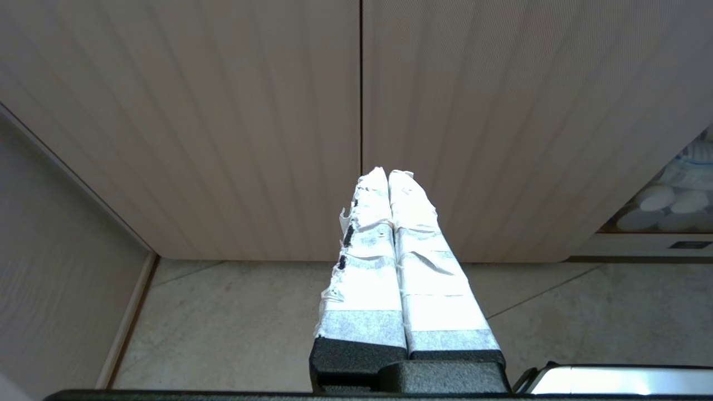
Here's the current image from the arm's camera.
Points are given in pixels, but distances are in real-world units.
Now find how far the point at (48, 102) is from the point at (94, 305). 38.2cm
Now find how far the point at (286, 206) is from the point at (670, 280). 82.4cm
Now find how far the point at (120, 328) is from the point at (443, 92). 71.8cm
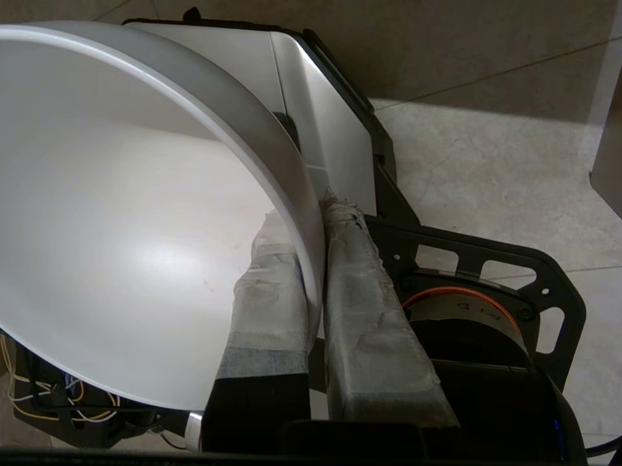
Now find how far the point at (541, 217) is from the point at (577, 382). 32.7cm
Now find how far the point at (524, 221) is from the point at (610, 412). 39.6cm
Now find how far the point at (535, 50) is from the point at (602, 415). 64.9cm
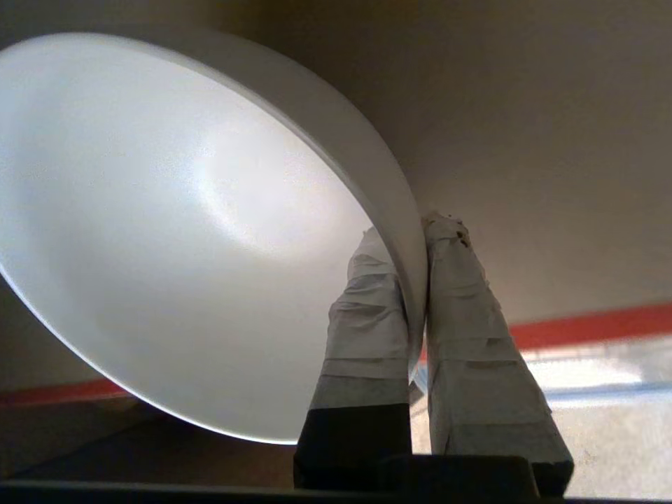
Now find how far the point at (60, 136) is from the point at (536, 152). 13.5cm
Now find how far the point at (83, 296) is from the point at (553, 142). 15.2cm
Now find how far the point at (204, 261) is from the point at (471, 92). 10.7cm
